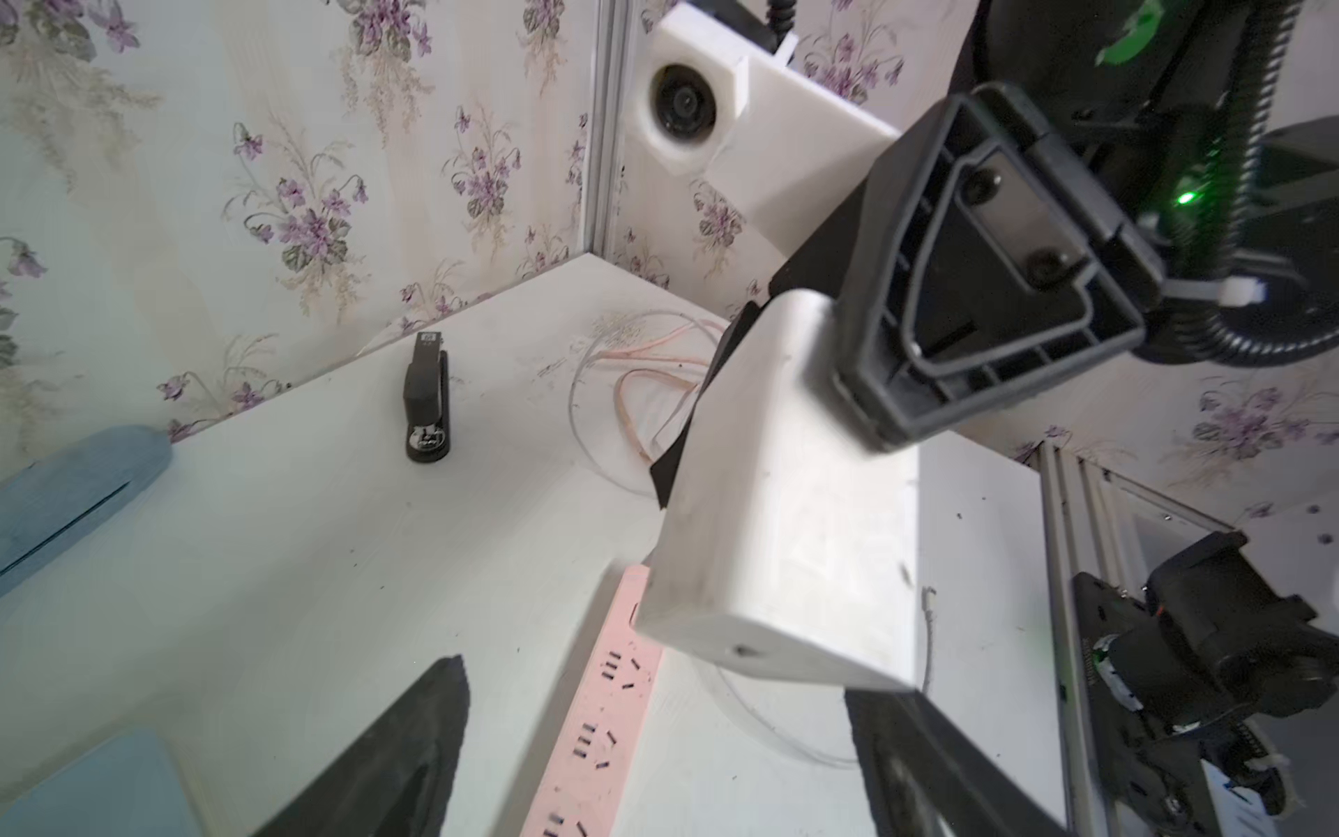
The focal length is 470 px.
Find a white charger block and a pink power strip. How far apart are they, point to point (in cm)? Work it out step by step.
White charger block: pixel (783, 591), depth ≈ 6.4 cm
Pink power strip: pixel (574, 809), depth ≈ 25.1 cm
Gap in the image plane ≈ 18.7 cm
Depth gap = 25.1 - 6.4 = 18.7 cm
Straight-line distance = √(gap in the image plane² + depth gap²) = √(18.7² + 18.7²) = 26.4 cm
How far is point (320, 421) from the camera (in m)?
0.436
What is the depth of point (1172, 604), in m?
0.344
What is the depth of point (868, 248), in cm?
9.1
